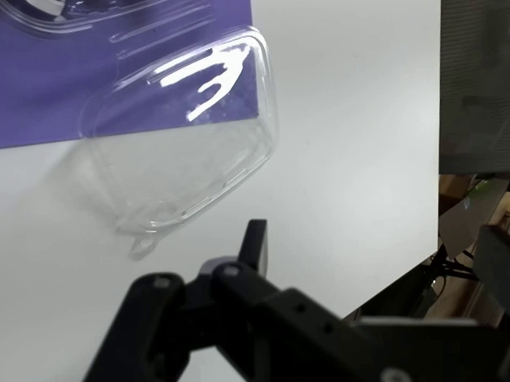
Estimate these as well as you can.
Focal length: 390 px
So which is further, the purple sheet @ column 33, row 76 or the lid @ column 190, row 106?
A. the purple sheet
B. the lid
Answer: B.
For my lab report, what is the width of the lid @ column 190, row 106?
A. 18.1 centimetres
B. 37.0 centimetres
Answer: A.
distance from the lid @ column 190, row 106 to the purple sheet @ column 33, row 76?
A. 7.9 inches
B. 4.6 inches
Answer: B.
